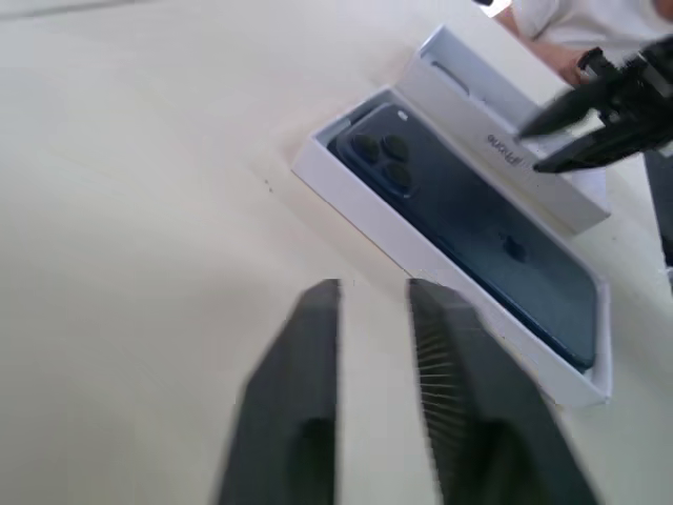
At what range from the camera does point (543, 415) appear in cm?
6.1

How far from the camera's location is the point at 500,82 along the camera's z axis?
349 mm

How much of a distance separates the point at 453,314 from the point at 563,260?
0.189 metres

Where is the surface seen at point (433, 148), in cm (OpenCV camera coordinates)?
(5.3, -5.9, 22.7)

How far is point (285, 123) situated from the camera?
8.17 inches

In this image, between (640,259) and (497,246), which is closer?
(497,246)

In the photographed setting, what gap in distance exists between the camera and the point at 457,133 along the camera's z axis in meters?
0.301

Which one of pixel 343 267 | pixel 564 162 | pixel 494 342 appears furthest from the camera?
pixel 564 162

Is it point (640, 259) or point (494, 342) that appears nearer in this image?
point (494, 342)

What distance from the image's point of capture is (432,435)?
73 mm

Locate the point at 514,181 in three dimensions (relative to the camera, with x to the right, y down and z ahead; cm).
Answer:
(13.0, -5.4, 30.1)

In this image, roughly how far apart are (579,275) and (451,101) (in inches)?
5.72

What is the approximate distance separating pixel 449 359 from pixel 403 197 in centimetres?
12.6

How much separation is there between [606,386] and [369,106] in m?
0.176

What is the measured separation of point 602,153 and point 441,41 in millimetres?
179

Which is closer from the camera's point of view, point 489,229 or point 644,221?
point 489,229

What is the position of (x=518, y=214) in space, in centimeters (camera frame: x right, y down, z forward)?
(10.4, -2.4, 23.6)

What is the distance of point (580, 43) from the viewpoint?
0.855 m

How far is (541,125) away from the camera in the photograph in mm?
248

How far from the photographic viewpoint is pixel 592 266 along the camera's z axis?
0.288 m

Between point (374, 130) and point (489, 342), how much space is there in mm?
155

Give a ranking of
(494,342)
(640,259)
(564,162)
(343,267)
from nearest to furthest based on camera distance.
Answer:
(494,342)
(343,267)
(564,162)
(640,259)

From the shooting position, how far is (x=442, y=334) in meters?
0.073
